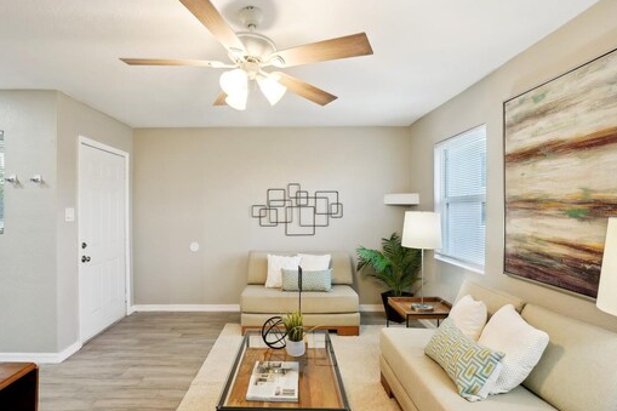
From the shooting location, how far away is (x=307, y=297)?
151 inches

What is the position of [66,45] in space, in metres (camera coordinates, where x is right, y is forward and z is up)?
(-1.63, 2.19, 1.07)

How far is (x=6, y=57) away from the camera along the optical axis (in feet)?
7.70

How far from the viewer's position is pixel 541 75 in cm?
230

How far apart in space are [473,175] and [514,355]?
188 centimetres

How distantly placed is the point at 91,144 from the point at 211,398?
2888mm

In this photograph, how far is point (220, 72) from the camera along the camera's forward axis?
8.80ft

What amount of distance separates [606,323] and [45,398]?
3655 millimetres

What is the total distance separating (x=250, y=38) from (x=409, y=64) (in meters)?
1.40

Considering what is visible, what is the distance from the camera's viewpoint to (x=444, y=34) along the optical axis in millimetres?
2207

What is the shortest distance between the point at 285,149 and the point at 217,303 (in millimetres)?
2328

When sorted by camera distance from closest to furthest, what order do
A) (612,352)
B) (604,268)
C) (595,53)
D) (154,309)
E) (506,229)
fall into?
(604,268) < (612,352) < (595,53) < (506,229) < (154,309)

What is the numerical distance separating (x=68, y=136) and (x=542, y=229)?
4038 millimetres

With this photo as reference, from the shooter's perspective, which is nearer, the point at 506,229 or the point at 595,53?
the point at 595,53

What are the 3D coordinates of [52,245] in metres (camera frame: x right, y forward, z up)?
(-2.39, 3.04, -0.37)

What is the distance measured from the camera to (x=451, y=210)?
3.82 m

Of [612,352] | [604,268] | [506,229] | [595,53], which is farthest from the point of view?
[506,229]

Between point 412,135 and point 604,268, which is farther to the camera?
point 412,135

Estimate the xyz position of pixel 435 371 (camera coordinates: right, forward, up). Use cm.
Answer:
(74, 208, -98)

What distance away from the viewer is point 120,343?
11.6 feet

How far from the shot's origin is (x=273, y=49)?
1881 mm

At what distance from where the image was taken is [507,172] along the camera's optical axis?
8.65ft

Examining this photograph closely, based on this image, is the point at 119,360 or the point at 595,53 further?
the point at 119,360
